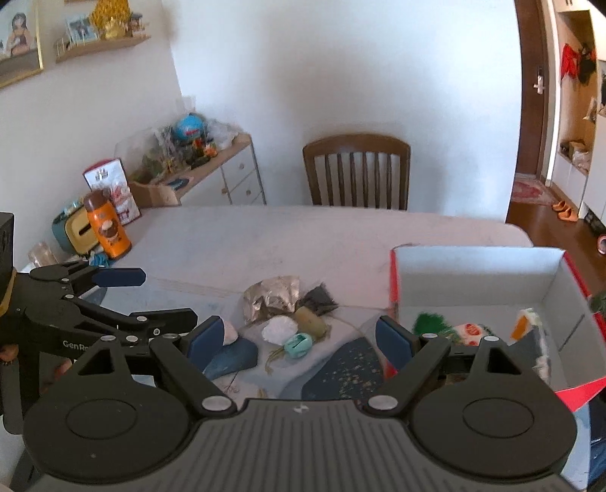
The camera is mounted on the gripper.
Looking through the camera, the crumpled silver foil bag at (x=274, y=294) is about 412 millimeters away.
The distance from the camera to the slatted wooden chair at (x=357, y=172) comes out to 1199 millimeters.
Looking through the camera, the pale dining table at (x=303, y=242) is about 583 millimeters away.
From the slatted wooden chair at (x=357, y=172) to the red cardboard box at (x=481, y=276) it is 938 millimeters.
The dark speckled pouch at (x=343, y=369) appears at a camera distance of 342 millimeters.
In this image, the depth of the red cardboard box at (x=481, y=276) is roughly 343 millimeters.
